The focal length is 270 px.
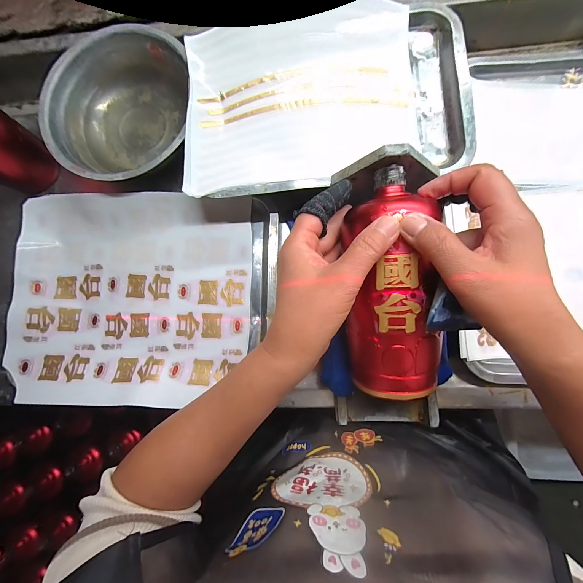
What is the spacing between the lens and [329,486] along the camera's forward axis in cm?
23.0

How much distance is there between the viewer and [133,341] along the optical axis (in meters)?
0.345

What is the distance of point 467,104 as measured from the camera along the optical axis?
0.896 feet

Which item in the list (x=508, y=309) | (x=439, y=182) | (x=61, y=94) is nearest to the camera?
(x=508, y=309)

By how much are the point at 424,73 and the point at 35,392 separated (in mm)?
594

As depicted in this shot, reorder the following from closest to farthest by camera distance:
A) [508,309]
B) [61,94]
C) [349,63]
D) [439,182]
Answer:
[508,309] < [439,182] < [349,63] < [61,94]

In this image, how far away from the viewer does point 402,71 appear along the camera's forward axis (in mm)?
299

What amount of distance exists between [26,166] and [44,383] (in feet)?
0.941

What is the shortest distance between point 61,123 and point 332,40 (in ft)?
1.161

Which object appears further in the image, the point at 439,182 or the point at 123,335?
the point at 123,335

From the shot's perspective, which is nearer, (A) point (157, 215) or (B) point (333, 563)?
(B) point (333, 563)

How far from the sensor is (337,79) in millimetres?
304

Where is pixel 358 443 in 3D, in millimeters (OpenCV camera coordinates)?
(66, 150, 262)

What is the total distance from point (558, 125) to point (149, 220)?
526mm

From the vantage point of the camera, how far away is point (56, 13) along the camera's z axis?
37.2 centimetres

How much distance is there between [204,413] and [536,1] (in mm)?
576

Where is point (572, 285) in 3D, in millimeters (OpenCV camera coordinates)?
(321, -6, 303)

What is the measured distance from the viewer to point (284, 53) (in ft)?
1.025

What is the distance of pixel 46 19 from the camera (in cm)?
37.0

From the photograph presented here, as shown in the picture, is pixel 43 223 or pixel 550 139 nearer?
pixel 550 139

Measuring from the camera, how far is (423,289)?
0.198 m

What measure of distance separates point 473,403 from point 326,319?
24.2 centimetres

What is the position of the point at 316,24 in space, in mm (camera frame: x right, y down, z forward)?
(29, -306, 304)
